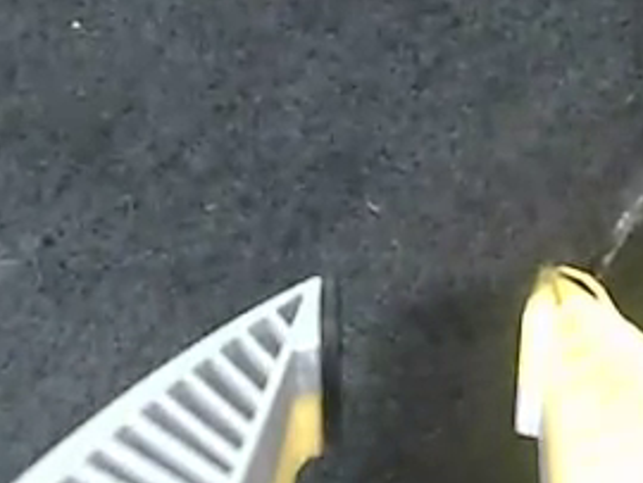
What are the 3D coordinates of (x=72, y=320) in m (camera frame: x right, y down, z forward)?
(-0.032, 0.010, 0.145)

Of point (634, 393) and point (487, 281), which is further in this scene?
point (487, 281)

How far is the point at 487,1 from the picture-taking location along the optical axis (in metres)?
0.144

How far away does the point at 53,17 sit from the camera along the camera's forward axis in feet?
0.489

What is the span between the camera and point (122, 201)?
146 millimetres

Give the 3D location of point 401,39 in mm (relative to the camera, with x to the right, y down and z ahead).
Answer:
(11, -27, 144)

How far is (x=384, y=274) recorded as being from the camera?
14.2 cm

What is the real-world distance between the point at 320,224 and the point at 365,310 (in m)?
0.013

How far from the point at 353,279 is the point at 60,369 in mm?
40

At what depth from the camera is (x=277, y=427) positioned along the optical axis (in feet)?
0.364

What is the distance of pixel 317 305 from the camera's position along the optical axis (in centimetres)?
12.4

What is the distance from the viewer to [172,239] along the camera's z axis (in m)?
0.145

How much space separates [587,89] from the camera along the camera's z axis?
14.1 cm

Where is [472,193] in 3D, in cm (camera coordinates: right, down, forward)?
(2.0, -0.6, 14.2)

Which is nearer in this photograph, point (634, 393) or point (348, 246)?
point (634, 393)

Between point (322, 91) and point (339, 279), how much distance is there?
25 mm

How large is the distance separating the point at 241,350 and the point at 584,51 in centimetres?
6.2

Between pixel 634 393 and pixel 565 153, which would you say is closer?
pixel 634 393

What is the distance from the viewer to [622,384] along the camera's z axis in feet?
0.357
